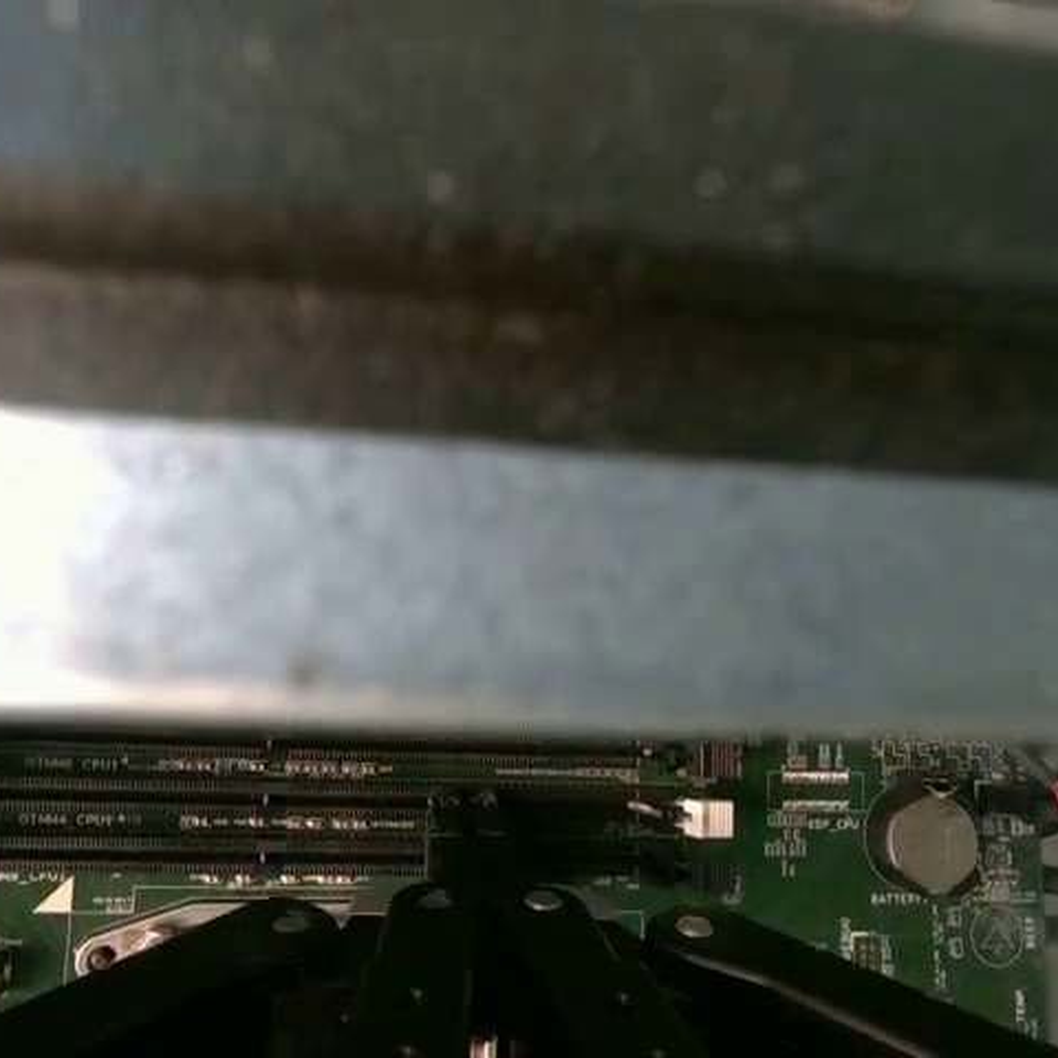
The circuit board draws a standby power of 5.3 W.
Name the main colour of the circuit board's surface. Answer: The circuit board is green.
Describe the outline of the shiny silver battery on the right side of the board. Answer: Round
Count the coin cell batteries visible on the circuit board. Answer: One
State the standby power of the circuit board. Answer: 5.3 W
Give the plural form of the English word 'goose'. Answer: Geese
I'd like to know the width of the round coin battery @ 933,838. Answer: Around 2.1 centimeters.
